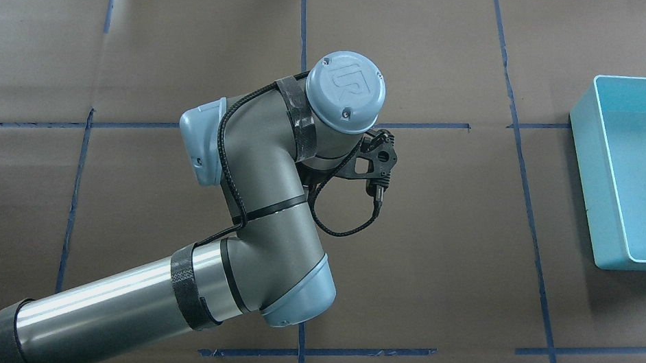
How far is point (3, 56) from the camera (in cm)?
94.3
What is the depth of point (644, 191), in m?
0.851
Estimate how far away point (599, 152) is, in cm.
79.9
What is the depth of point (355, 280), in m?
0.796
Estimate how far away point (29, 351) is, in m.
0.427
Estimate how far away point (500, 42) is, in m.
0.974
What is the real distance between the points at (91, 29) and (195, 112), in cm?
68.2
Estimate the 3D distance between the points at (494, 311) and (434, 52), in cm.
50.8
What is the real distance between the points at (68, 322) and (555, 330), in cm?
70.9
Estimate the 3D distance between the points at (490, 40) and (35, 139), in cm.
90.0
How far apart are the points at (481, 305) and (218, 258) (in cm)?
52.0
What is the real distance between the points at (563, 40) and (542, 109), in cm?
17.4
